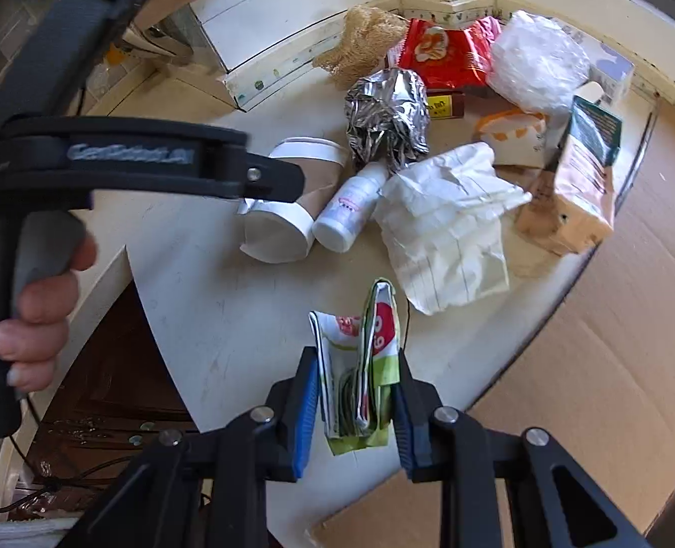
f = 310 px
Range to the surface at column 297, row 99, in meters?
approximately 0.270 meters
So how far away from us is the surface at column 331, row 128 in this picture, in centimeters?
approximately 23.8 centimeters
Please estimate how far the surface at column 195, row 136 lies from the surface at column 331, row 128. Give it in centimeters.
approximately 18.4 centimeters
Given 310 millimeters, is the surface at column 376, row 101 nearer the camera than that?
yes
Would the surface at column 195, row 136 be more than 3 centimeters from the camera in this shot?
yes
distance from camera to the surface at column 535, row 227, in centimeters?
approximately 14.1 centimeters
